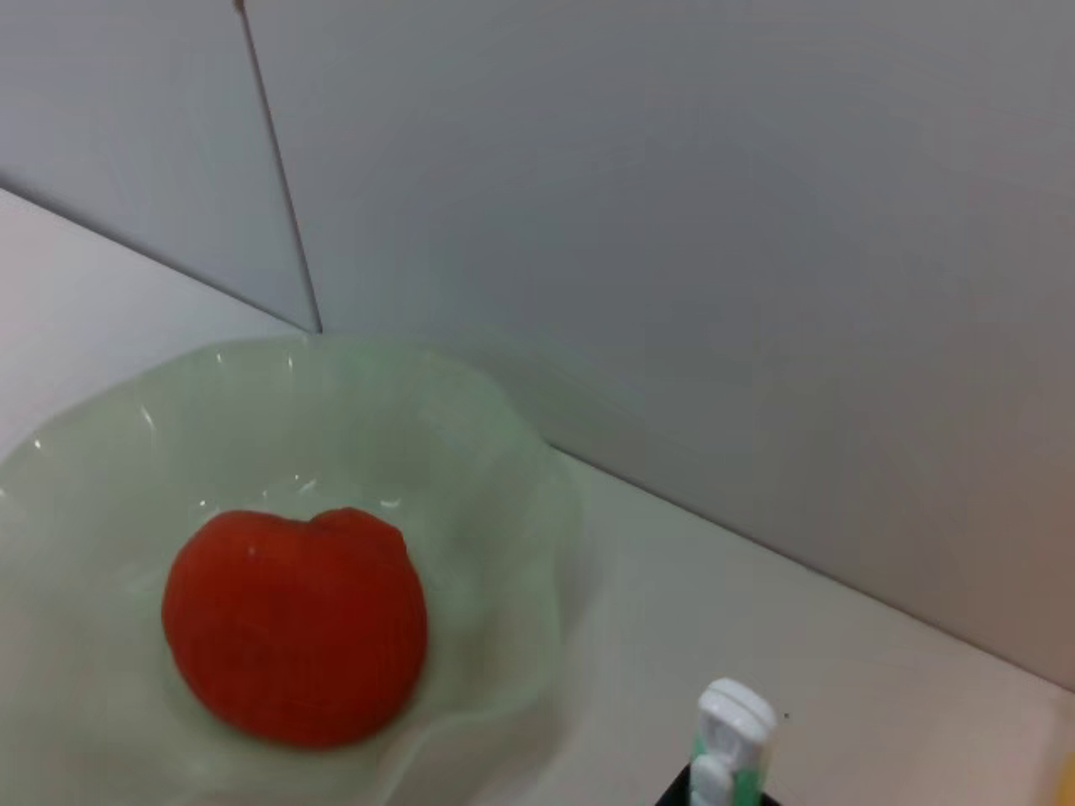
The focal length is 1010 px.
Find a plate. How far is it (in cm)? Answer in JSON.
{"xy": [506, 487], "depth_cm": 38.5}
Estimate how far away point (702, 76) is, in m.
0.288
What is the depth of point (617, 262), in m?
0.351
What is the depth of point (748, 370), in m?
0.347
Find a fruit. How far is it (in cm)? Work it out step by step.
Position in the image: (294, 623)
Opposite edges: (165, 632), (427, 628)
Size in the image = √((427 - 165)² + (632 - 628)²) = 262 px
Real size ≈ 8.6 cm
Distance = focal length · real size / size in the image = 1010 · 8.6 / 262 = 33.2 cm
